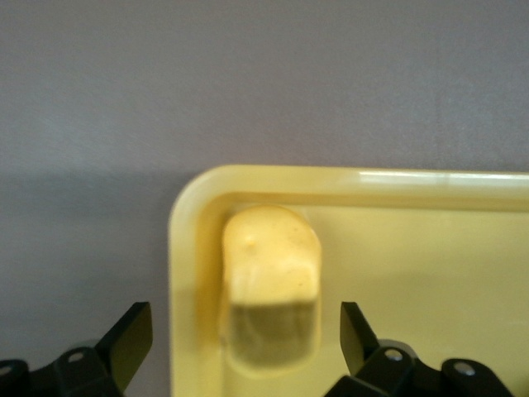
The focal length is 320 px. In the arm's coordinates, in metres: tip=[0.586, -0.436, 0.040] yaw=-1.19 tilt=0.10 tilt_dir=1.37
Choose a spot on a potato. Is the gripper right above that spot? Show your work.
Potato: at (271, 286)
Going straight down, the gripper lands at: (249, 315)
Offset right in the image ≈ 0.013 m
Offset up in the image ≈ 0.016 m
Image right, in the arm's axes = (cos(yaw), sin(yaw)) = (cos(-1.19), sin(-1.19)) = (0.372, -0.928)
Image up, in the arm's axes = (-sin(yaw), cos(yaw)) = (0.928, 0.372)
Move = offset right × image right + offset up × image up = 0.013 × (0.372, -0.928) + 0.016 × (0.928, 0.372) = (0.020, -0.006) m
Goal = tip + move = (0.586, -0.436) + (0.020, -0.006) = (0.606, -0.442) m
Length of the move = √(0.020² + (-0.006)²) = 0.021 m
Lined up (within 0.02 m)? 0.021 ≥ 0.02, so no
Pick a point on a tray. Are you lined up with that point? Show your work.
Tray: at (413, 281)
Going straight down, the gripper lands at: (249, 315)
Offset right in the image ≈ 0.099 m
Offset up in the image ≈ 0.010 m
Image right, in the arm's axes = (cos(yaw), sin(yaw)) = (cos(-1.19), sin(-1.19)) = (0.372, -0.928)
Image up, in the arm's axes = (-sin(yaw), cos(yaw)) = (0.928, 0.372)
Move = offset right × image right + offset up × image up = 0.099 × (0.372, -0.928) + 0.010 × (0.928, 0.372) = (0.046, -0.088) m
Goal = tip + move = (0.586, -0.436) + (0.046, -0.088) = (0.632, -0.524) m
Length of the move = √(0.046² + (-0.088)²) = 0.099 m
Lined up (within 0.02 m)? 0.099 ≥ 0.02, so no
